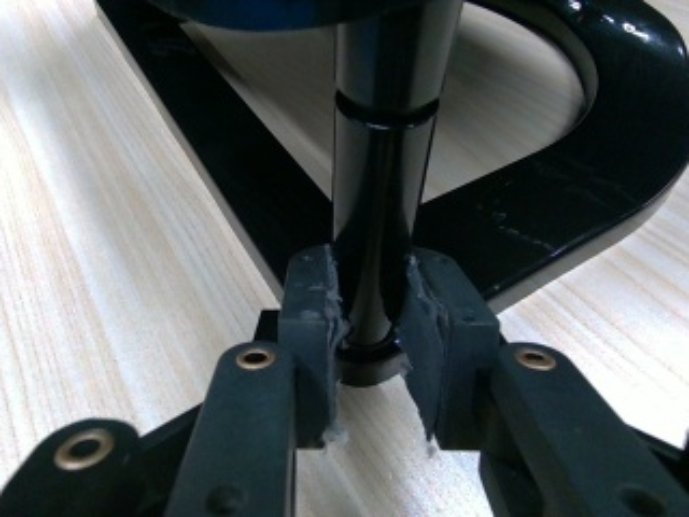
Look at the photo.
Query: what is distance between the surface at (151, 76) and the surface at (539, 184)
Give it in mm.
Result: Just about 159 mm.
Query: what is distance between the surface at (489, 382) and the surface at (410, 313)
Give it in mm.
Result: Just about 21 mm.
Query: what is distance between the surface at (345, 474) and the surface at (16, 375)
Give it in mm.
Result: Just about 91 mm.
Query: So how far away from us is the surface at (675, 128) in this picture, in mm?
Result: About 179 mm from the camera.
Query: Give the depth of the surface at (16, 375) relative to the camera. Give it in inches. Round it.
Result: Maybe 5 in.
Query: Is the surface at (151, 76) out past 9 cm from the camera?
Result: Yes.
